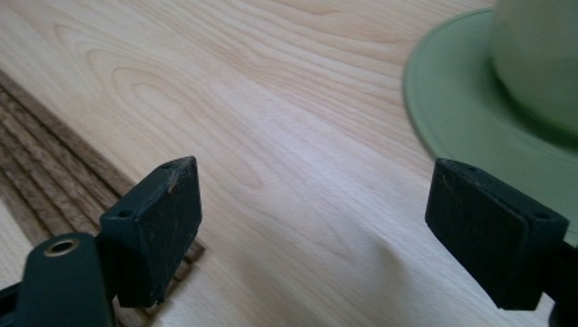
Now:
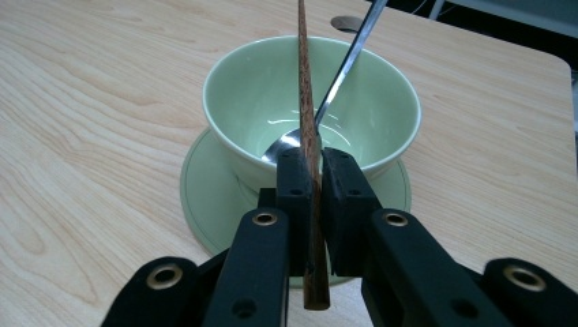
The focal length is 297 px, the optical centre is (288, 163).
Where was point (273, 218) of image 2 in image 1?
on the gripper
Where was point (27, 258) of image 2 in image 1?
[246, 192]
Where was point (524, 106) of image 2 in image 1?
out of view
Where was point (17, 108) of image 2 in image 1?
[176, 18]
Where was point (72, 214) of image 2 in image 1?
[280, 143]
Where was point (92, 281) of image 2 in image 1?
[334, 228]
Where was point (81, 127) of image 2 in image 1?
[254, 40]
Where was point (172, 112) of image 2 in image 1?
[359, 23]
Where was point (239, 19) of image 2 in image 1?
out of view
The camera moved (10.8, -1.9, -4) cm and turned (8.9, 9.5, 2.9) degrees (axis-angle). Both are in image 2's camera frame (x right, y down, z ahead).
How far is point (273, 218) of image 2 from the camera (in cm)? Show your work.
In image 1: it moves with the camera, so can't triangulate
Depth ≈ 7.2 cm
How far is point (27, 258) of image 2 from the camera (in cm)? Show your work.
In image 1: (246, 192)
Lens distortion: small
Without the rotation = (246, 192) rotated by (-8.9, -9.5, -2.9) degrees = (195, 245)
Disparity in x = 195 − 27 = 168 px
Pixels from centre = 195 − 288 = -93 px
Depth = (focal length × move right − pixels from centre × move ahead) ÷ disparity = (297 × 10.8 − (-93) × (-4)) ÷ 168 = (3207.6 − 372) ÷ 168 = 2835.6 ÷ 168 = 16.9 cm
